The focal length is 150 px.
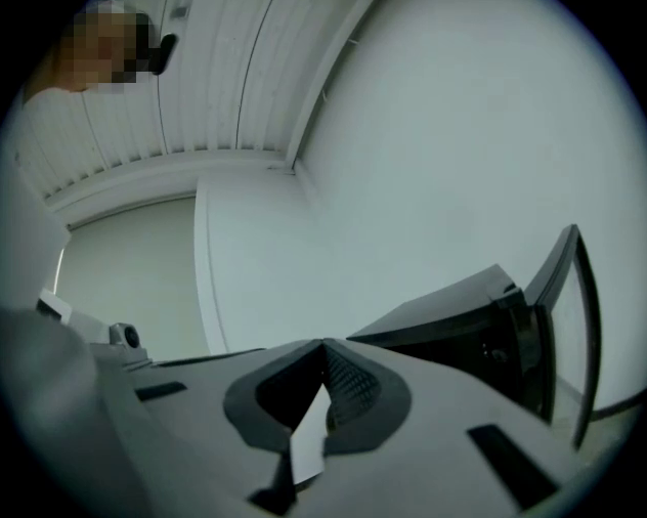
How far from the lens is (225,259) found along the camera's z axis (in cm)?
93.5

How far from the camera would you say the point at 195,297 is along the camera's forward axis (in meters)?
0.951

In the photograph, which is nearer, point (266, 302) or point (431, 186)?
point (431, 186)

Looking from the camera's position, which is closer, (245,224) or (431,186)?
(431,186)

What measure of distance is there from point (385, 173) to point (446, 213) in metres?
0.408

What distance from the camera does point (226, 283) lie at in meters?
0.873

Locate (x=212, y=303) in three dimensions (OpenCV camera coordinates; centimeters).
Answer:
(-65.4, 26.1, 77.9)

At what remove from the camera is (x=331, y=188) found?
1199 millimetres

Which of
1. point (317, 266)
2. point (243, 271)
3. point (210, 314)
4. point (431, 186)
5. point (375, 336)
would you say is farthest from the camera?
point (317, 266)

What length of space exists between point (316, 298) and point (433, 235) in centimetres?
80.5

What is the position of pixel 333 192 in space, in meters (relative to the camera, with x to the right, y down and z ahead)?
(0.078, -0.531, 1.186)

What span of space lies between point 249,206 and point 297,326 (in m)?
1.020

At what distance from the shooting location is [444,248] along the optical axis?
58.8 centimetres

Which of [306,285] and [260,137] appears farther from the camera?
[260,137]

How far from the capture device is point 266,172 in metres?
1.472

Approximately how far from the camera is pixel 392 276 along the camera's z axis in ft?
2.753

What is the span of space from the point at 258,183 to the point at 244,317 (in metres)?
1.212

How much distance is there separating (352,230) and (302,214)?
21.75 inches

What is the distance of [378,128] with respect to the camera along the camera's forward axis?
2.426 feet

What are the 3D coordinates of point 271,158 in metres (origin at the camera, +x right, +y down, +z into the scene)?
(-0.562, -1.098, 1.466)

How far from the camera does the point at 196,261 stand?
839 mm

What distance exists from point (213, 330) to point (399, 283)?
108.0cm

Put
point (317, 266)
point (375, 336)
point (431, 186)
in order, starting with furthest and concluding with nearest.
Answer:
1. point (317, 266)
2. point (431, 186)
3. point (375, 336)
